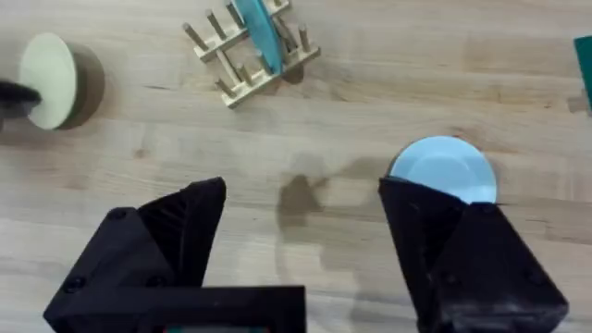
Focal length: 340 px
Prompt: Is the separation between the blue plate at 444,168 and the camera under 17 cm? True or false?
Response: false

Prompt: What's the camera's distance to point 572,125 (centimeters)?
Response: Maybe 38 cm.

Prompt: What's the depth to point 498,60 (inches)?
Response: It's 15 in away.

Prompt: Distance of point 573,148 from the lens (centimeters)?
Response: It's 37 cm away.

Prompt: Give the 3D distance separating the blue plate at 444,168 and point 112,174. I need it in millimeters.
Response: That's roughly 393 mm.

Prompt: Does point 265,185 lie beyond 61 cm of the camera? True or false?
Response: false

